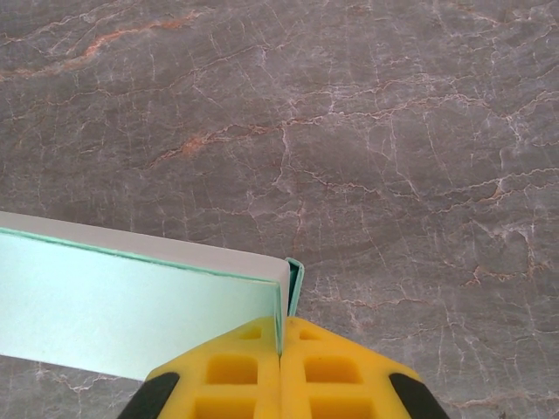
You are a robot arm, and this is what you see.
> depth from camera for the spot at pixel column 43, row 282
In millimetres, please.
Around 95 mm
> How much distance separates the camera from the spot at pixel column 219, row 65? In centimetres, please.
Around 24.1 cm
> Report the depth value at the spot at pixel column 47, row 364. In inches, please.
Around 7.9 in
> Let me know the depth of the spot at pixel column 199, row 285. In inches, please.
Around 3.6 in
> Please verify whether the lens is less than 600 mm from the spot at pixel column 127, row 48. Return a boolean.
True
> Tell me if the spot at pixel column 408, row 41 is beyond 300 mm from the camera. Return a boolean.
False
